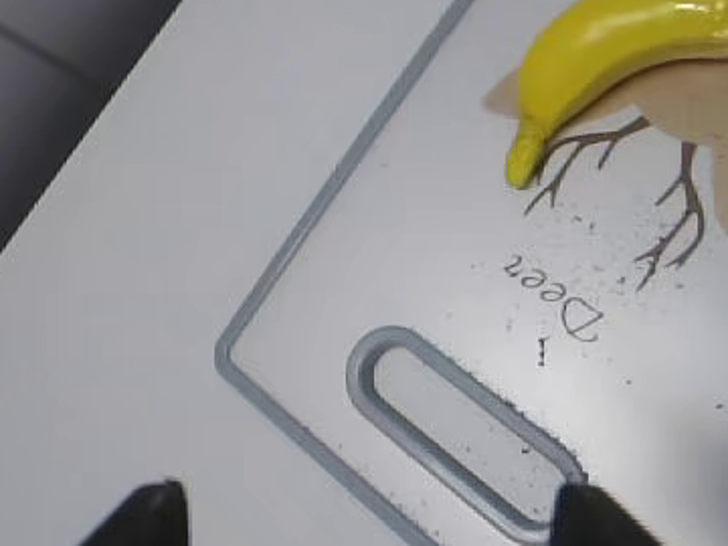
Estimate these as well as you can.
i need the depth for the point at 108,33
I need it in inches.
About 20.7 inches.
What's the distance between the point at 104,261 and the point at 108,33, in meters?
Approximately 0.131 meters.
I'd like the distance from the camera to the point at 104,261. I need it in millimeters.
477 millimeters from the camera.
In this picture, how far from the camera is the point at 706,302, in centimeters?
Roughly 36.5 centimeters.
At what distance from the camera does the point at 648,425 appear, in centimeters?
Estimated at 36.6 centimeters.
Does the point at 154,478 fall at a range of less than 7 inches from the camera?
Nope
